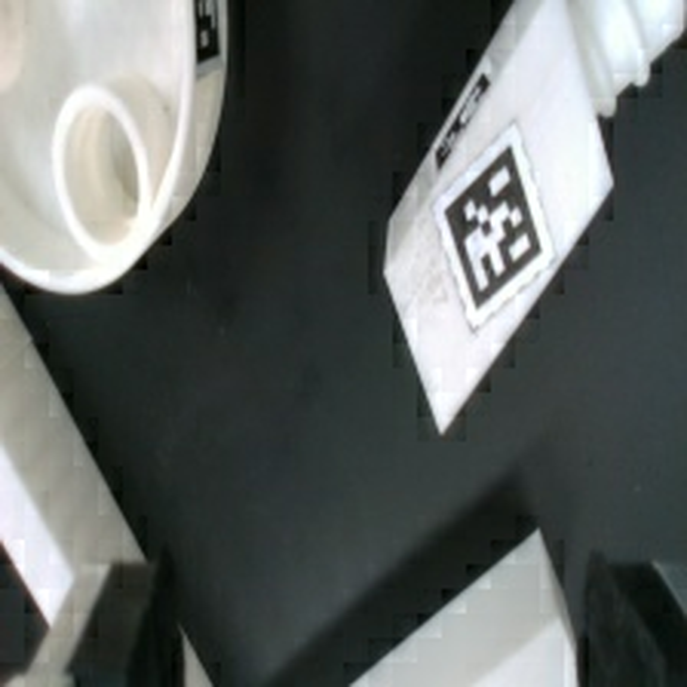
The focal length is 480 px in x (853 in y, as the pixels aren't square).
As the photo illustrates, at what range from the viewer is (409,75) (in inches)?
6.51

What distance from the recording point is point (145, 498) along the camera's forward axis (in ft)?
0.70

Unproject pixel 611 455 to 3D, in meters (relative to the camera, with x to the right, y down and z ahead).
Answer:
(0.101, 0.025, 0.186)

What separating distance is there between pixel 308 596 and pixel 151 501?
73 mm

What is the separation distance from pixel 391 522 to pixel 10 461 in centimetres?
14.7

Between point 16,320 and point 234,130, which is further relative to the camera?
point 16,320

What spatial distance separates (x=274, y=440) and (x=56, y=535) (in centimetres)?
8.6

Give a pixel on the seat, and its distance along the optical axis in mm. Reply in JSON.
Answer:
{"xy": [93, 154], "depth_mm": 165}

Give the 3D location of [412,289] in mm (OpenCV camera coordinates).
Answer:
(19, -8, 145)

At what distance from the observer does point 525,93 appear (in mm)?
131

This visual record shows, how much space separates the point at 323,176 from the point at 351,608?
0.11 meters

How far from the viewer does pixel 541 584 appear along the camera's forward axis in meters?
0.18

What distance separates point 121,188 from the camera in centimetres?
17.6

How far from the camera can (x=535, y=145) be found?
13.3 cm

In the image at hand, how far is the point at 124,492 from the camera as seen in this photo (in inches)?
8.46

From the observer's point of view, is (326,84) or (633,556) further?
(633,556)

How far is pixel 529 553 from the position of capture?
0.19 metres

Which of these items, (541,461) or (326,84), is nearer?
(326,84)
